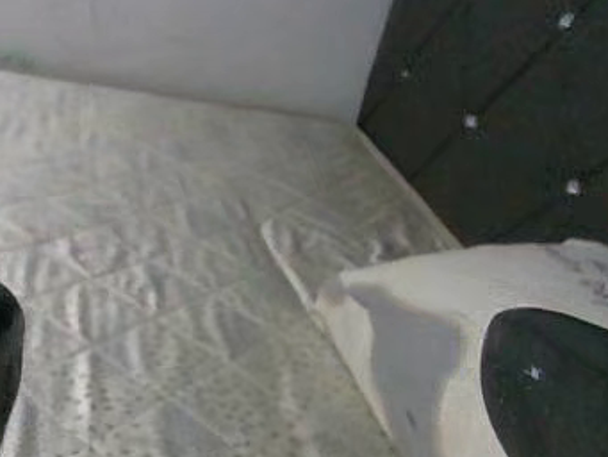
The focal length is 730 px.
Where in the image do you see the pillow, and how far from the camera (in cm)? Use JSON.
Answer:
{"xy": [473, 318], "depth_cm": 66.6}

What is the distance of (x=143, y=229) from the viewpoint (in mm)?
925

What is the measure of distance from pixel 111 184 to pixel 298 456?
0.537 metres

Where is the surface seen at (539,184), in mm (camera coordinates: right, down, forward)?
(304, -55, 1002)

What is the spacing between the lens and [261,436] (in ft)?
2.114

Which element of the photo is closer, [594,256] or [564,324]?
[564,324]

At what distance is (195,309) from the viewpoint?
79.4 cm

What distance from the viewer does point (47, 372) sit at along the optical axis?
0.630 meters

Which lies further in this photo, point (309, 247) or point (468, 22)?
point (468, 22)

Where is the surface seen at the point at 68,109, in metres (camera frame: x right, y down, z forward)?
(-0.409, -0.207, 1.235)

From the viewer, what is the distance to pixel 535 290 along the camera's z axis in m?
0.696

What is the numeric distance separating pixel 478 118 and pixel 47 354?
0.759 meters

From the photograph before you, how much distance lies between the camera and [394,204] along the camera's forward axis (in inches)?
48.33

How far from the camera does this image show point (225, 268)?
896mm

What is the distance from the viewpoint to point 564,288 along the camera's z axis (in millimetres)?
709

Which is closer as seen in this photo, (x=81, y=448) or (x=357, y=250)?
(x=81, y=448)

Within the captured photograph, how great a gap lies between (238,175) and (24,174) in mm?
342

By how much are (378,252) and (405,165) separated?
0.320m
